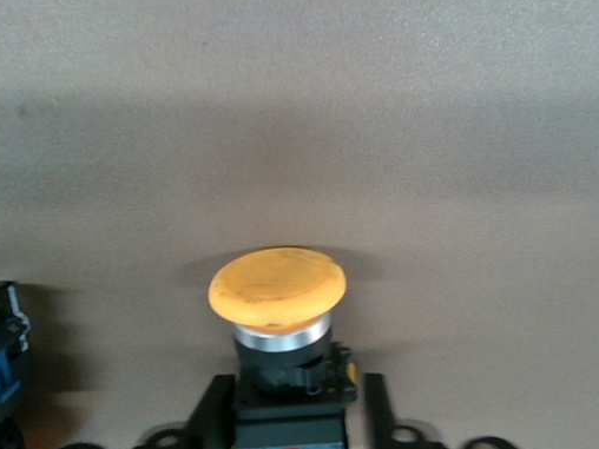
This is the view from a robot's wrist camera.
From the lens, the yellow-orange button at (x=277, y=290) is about 12.3 centimeters away.
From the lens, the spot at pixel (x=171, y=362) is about 16.1 centimeters away.
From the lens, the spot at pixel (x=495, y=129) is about 13.6 centimeters away.
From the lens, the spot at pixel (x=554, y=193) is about 14.2 centimeters away.
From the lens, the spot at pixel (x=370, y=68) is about 13.1 centimeters away.
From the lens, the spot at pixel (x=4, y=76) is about 13.2 centimeters away.
